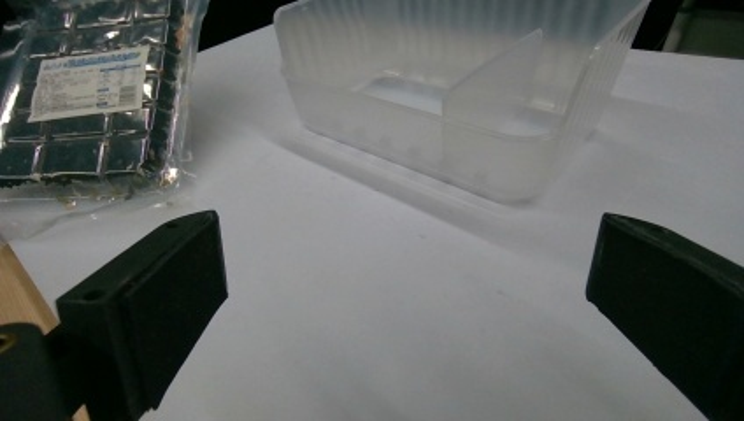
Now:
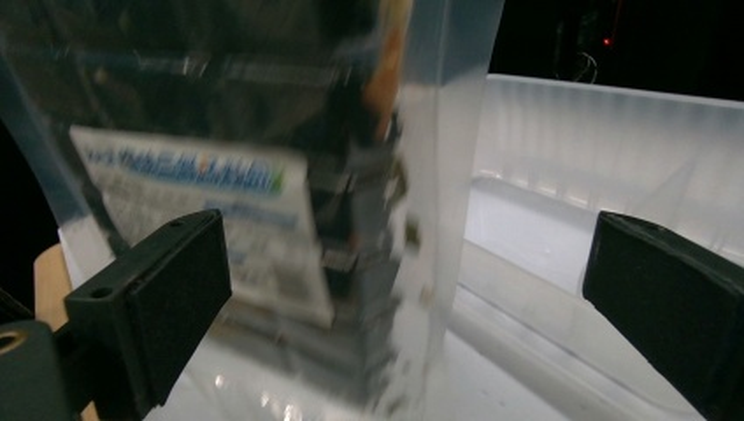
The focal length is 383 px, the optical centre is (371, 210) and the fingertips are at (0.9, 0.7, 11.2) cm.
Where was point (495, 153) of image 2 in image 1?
[396, 58]
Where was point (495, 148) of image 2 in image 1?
[396, 53]
